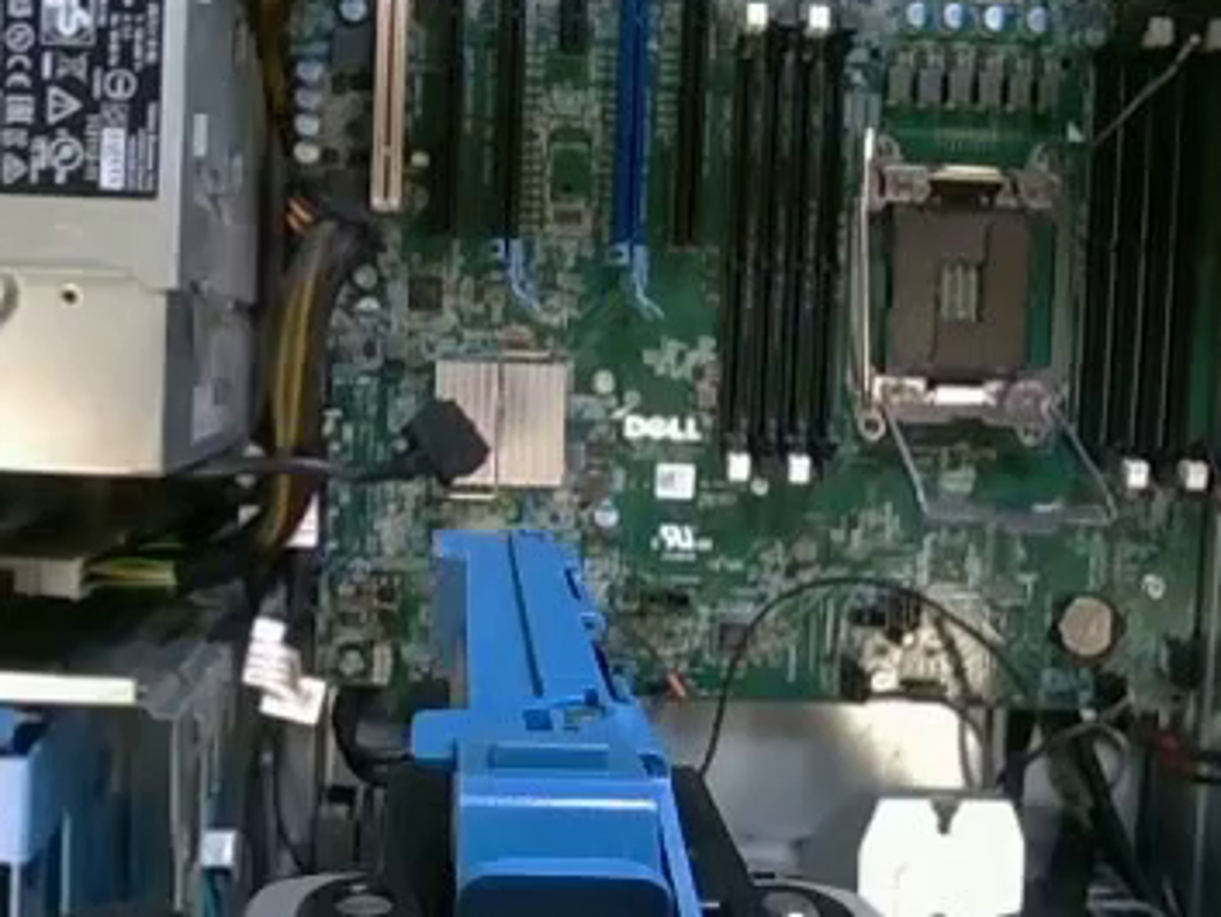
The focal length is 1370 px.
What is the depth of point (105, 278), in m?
0.320
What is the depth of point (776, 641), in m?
0.478
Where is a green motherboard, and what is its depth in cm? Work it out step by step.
Location: (914, 12)
Opposite edges: (382, 257), (1195, 257)
Span in the image = 1195 - 382 = 813 px
True span: about 28.2 cm
Depth = focal length * true span / span in the image = 1370 * 28.2 / 813 = 47.5 cm
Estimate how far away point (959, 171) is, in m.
0.464
